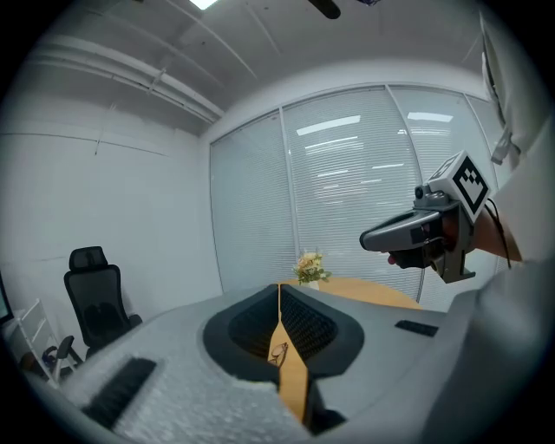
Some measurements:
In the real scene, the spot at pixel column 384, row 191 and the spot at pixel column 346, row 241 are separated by 0.50 metres, point to point.
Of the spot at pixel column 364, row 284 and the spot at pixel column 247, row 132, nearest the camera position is the spot at pixel column 364, row 284.
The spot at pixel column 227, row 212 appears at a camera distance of 1.46 metres.
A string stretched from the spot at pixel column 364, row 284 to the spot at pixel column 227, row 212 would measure 1.47 metres.
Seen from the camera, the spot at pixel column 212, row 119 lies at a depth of 1.48 metres.
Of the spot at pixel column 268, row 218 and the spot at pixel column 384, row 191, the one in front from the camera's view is the spot at pixel column 384, row 191.
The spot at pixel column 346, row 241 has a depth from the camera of 0.97 metres.
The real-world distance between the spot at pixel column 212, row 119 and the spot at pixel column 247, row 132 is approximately 0.75 metres.
